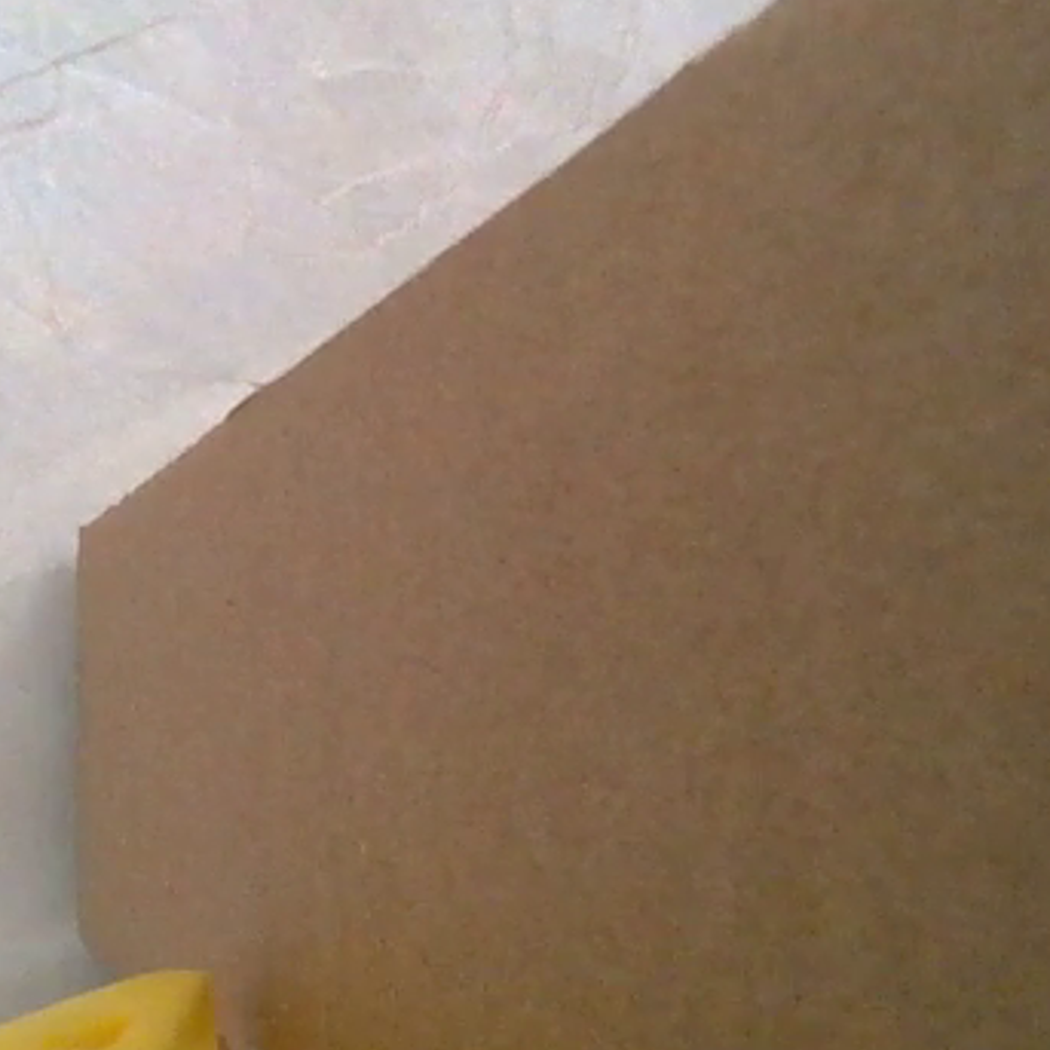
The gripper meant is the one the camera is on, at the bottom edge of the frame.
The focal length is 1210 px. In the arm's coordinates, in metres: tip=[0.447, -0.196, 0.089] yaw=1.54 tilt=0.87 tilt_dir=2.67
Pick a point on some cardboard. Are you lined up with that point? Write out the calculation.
Cardboard: pixel (809, 610)
Where the gripper would land, going straight down: (164, 1008)
Gap right in the image ≈ -0.009 m (as if seen from straight overhead; perspective puts the point's pixel right of the landing spot)
Gap up in the image ≈ 0.019 m
Image right, in the arm's axes = (cos(yaw), sin(yaw)) = (cos(1.54), sin(1.54)) = (0.031, 1.000)
Image up, in the arm's axes = (-sin(yaw), cos(yaw)) = (-1.000, 0.031)
Move = gap right × image right + gap up × image up = -0.009 × (0.031, 1.000) + 0.019 × (-1.000, 0.031) = (-0.019, -0.008) m
Target = tip + move = (0.447, -0.196) + (-0.019, -0.008) = (0.428, -0.204) m
Distance to move = √((-0.019)² + (-0.008)²) = 0.021 m
Lined up (within 0.02 m)? 0.021 ≥ 0.02, so no
